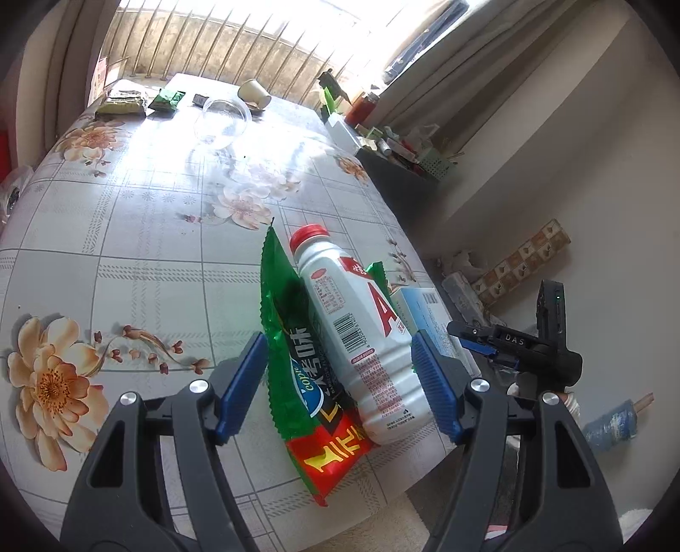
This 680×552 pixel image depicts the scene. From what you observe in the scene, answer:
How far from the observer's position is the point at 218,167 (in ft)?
0.965

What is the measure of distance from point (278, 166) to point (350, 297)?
283 mm

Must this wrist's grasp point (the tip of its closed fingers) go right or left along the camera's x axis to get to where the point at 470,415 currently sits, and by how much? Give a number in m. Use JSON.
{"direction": "right", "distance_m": 0.040}

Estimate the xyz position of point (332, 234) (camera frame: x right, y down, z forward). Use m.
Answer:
(-0.012, -0.047, 0.341)

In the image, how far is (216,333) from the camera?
0.179 metres

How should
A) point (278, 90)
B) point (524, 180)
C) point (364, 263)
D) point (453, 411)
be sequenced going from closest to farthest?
point (453, 411) → point (364, 263) → point (524, 180) → point (278, 90)

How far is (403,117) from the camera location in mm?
1152

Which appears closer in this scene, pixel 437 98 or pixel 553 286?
pixel 553 286

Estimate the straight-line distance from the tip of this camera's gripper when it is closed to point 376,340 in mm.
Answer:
39

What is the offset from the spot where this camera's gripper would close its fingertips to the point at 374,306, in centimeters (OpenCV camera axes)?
(2.2, -1.0, 4.4)

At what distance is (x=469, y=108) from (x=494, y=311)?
1295mm

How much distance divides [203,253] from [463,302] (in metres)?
1.445

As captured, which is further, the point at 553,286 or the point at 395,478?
the point at 553,286

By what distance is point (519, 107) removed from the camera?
933mm

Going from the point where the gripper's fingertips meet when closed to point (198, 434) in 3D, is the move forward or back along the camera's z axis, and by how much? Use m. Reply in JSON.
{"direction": "back", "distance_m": 0.079}

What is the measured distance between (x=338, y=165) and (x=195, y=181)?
1.014ft

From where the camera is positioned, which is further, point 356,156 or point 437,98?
point 437,98

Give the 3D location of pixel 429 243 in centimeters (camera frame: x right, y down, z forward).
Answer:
(50.9, -15.4, 145.7)

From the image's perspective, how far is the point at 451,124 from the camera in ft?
3.952

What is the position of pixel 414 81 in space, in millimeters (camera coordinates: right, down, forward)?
(345, -903, 980)

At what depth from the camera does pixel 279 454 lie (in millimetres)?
146

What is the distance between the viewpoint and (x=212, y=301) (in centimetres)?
19.3

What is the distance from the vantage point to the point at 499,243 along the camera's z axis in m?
1.581

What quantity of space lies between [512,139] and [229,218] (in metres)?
1.366

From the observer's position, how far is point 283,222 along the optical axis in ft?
0.987

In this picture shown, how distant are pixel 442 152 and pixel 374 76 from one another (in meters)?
0.740

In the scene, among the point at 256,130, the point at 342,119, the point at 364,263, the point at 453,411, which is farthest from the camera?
the point at 342,119
